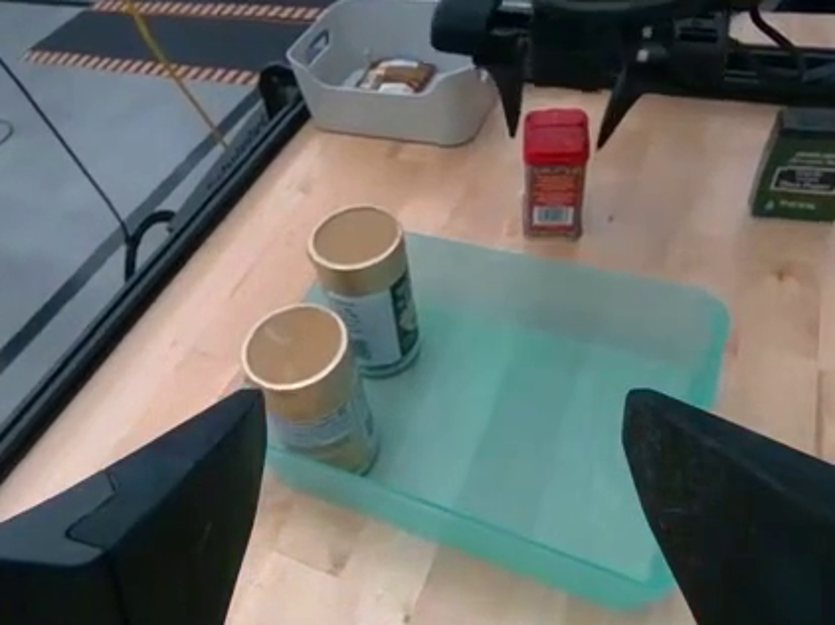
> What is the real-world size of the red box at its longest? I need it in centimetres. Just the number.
9.9
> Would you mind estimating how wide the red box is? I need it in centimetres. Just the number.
4.3
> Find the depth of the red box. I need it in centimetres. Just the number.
47.1
